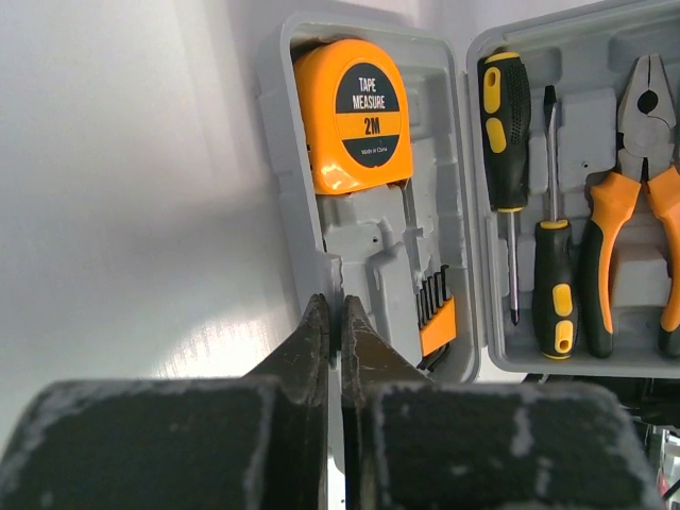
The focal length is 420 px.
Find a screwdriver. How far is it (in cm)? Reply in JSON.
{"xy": [506, 96], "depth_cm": 22.4}
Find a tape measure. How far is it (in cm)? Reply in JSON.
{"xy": [351, 85], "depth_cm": 15.4}
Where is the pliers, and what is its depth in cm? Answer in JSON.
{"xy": [645, 108], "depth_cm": 21.1}
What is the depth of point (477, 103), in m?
0.231
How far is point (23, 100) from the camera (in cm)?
10.9
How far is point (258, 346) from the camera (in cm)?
16.8
